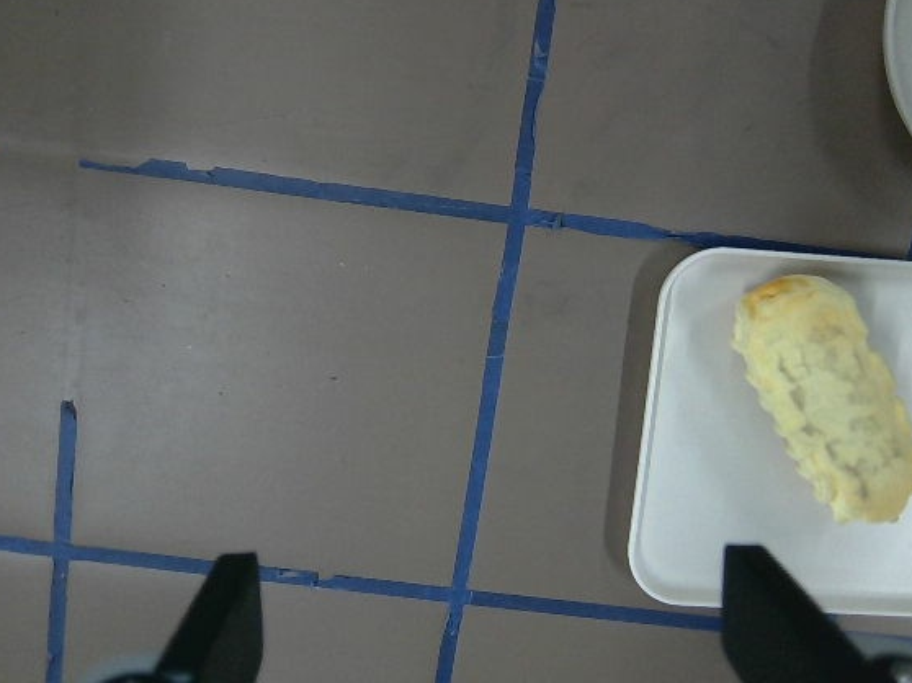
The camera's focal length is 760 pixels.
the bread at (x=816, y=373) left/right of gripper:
Right
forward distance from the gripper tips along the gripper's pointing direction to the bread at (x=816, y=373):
253 millimeters
